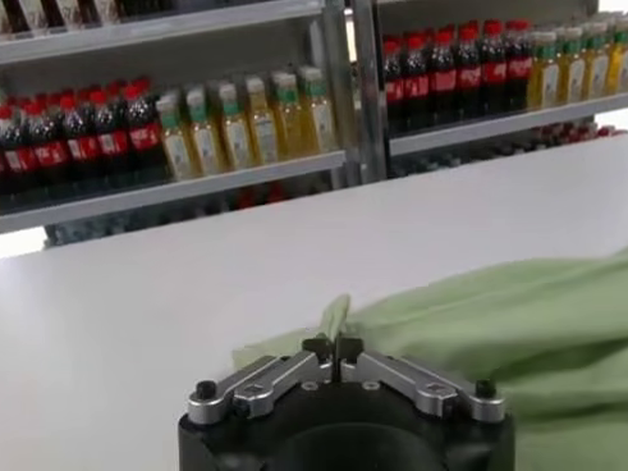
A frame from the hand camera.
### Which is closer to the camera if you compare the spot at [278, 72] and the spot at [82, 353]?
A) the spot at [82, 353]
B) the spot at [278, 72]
A) the spot at [82, 353]

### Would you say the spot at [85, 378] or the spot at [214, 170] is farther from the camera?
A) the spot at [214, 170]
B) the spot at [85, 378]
A) the spot at [214, 170]

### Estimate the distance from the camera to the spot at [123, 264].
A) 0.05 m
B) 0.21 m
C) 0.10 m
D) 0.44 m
D) 0.44 m

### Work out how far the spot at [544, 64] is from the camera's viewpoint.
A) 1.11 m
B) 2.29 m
A) 1.11 m

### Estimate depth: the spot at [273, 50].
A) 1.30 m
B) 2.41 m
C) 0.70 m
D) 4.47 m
A) 1.30 m

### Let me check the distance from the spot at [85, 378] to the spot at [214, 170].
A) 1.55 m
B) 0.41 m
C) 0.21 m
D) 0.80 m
D) 0.80 m

